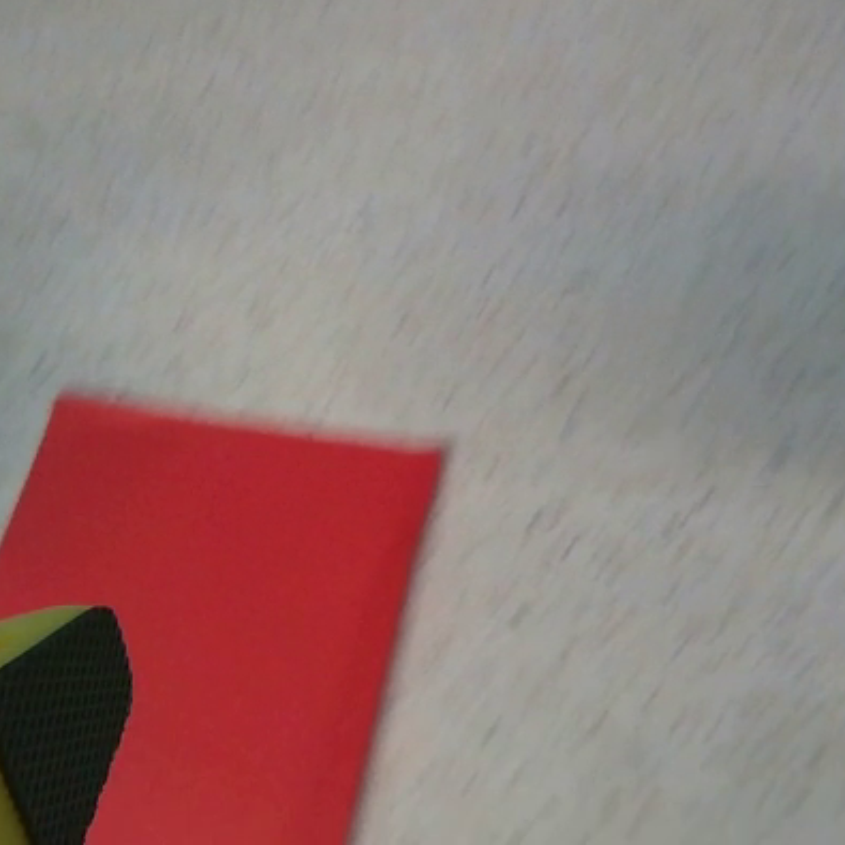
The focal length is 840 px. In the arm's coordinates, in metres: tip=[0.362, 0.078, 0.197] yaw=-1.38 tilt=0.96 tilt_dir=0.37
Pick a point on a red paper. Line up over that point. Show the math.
Red paper: pixel (249, 550)
Spot straight below the gripper: (674, 730)
Gap right in the picture ≈ -0.155 m
Gap up in the picture ≈ 0.064 m
Picture right, in the arm's axes = (cos(yaw), sin(yaw)) = (cos(-1.38), sin(-1.38)) = (0.190, -0.982)
Picture up, in the arm's axes = (-sin(yaw), cos(yaw)) = (0.982, 0.190)
Move = gap right × picture right + gap up × picture up = -0.155 × (0.190, -0.982) + 0.064 × (0.982, 0.190) = (0.033, 0.164) m
Goal = tip + move = (0.362, 0.078) + (0.033, 0.164) = (0.395, 0.242) m
Length of the move = √(0.033² + 0.164²) = 0.167 m
Lined up before moving (within 0.02 m)? 0.167 ≥ 0.02, so no
